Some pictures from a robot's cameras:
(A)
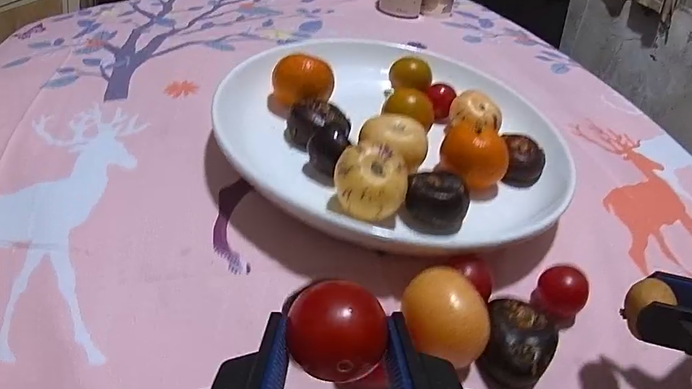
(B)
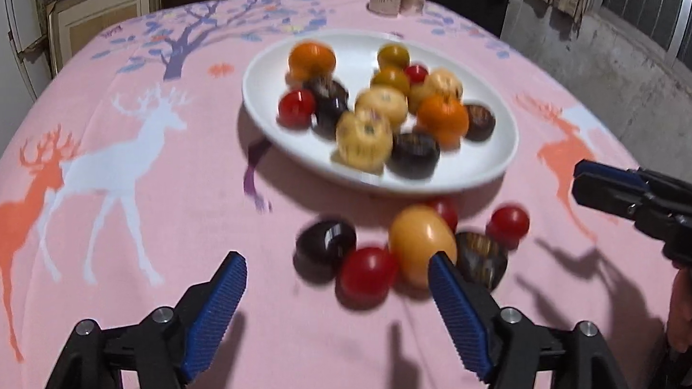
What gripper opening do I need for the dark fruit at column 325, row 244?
2.8 centimetres
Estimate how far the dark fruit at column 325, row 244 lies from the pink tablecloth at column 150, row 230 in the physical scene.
11.8 centimetres
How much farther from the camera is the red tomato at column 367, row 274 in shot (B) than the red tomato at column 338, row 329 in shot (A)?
3.3 centimetres
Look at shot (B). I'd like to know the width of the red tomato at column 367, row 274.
2.9 centimetres
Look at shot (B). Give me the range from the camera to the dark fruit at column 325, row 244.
15.1 centimetres
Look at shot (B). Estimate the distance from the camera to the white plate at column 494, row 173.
18.6 centimetres
